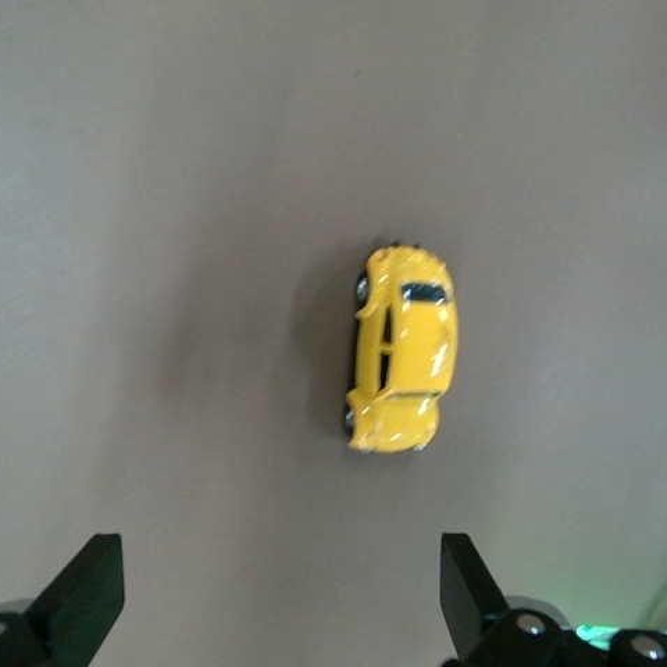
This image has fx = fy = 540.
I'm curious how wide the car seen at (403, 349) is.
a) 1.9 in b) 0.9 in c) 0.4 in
a) 1.9 in
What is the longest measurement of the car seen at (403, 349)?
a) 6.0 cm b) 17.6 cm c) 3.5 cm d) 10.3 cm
d) 10.3 cm
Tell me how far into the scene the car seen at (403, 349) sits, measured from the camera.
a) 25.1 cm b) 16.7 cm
a) 25.1 cm
